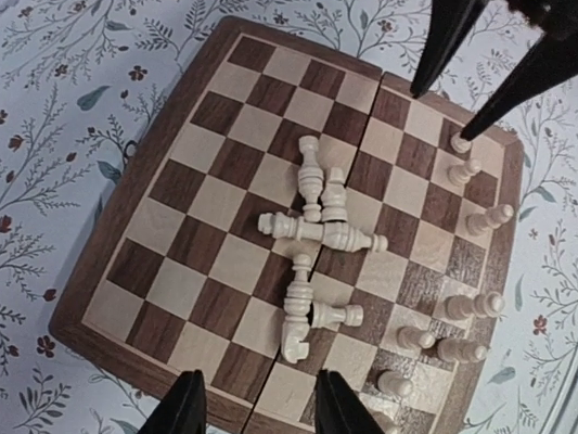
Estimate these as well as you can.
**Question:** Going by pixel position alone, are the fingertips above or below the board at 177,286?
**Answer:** Below.

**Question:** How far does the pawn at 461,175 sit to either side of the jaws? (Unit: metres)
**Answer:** 0.145 metres to the right.

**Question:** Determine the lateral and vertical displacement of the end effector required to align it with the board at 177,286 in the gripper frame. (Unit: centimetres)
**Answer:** 5.2 centimetres to the left and 5.7 centimetres down.

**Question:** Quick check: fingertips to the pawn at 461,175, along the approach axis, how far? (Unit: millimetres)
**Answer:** Around 164 millimetres.

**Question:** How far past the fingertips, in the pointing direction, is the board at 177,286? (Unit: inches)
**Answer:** Around 4.5 inches.

